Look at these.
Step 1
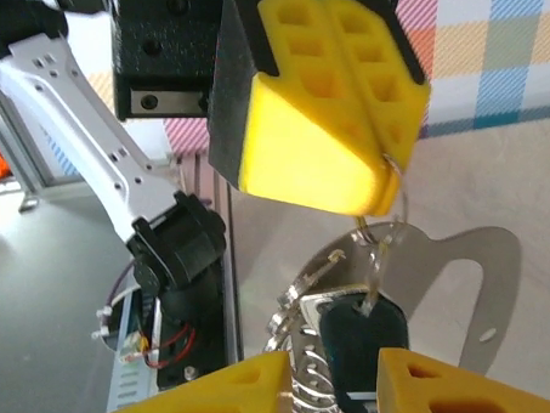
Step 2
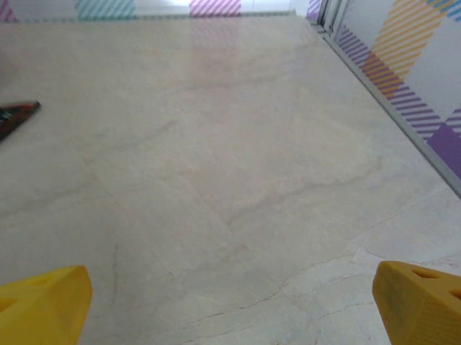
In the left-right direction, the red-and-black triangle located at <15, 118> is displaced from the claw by 20.7cm to the left.
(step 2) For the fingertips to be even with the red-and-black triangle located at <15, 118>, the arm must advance 19.7cm.
